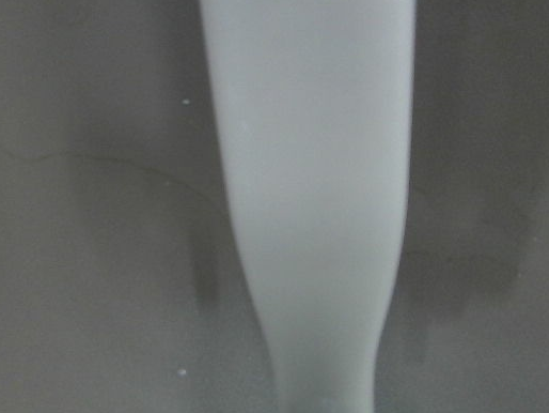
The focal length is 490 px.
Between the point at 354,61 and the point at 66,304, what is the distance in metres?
0.13

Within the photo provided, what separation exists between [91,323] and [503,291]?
0.15 metres

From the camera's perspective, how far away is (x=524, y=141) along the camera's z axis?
148 millimetres

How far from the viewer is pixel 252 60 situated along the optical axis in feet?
0.44

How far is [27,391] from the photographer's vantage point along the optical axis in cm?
20.0

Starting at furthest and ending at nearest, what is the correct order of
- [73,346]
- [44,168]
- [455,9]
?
[73,346] > [44,168] > [455,9]

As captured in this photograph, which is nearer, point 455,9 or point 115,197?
point 455,9

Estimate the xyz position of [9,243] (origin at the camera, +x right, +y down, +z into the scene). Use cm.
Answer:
(-9.2, 1.3, 17.3)

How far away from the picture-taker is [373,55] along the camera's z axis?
0.13 metres

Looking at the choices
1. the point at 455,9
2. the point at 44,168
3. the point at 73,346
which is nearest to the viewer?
the point at 455,9

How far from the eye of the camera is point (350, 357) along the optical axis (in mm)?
172

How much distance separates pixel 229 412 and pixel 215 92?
12.6 cm

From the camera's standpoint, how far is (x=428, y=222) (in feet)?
0.53

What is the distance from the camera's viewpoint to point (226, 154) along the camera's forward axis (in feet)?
0.50

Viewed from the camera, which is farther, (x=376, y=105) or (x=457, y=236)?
(x=457, y=236)

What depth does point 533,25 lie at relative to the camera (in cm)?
13.5

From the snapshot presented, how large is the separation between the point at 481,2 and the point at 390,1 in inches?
1.05

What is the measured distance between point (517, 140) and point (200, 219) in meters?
0.10

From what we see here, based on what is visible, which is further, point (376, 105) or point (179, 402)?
point (179, 402)

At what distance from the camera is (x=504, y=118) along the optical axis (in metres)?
0.15

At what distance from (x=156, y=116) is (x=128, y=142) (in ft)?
0.04

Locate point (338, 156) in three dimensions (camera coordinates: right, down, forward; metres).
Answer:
(0.018, -0.014, 0.142)

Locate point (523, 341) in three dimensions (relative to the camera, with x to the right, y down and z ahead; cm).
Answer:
(8.9, 4.8, 17.6)
